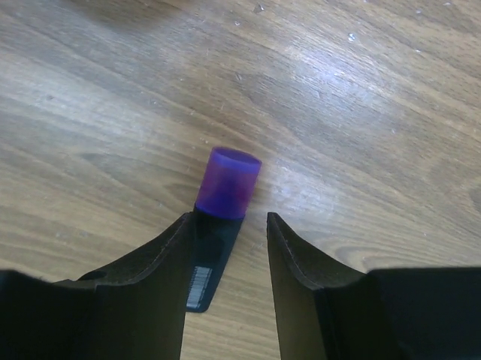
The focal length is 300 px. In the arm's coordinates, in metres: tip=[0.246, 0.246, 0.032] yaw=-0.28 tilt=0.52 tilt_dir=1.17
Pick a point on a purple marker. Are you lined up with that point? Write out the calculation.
Purple marker: pixel (233, 170)
Going straight down, the gripper lands at: (230, 218)
Gap right in the picture ≈ 0.002 m
Gap up in the picture ≈ 0.027 m
Picture right, in the arm's axes = (cos(yaw), sin(yaw)) = (cos(-0.28), sin(-0.28)) = (0.961, -0.276)
Picture up, in the arm's axes = (-sin(yaw), cos(yaw)) = (0.276, 0.961)
Move = gap right * picture right + gap up * picture up = 0.002 * (0.961, -0.276) + 0.027 * (0.276, 0.961) = (0.009, 0.025) m
Goal = tip + move = (0.246, 0.246) + (0.009, 0.025) = (0.255, 0.271) m
Distance to move = sqrt(0.009^2 + 0.025^2) = 0.027 m
Lined up (within 0.02 m)? 0.027 >= 0.02, so no
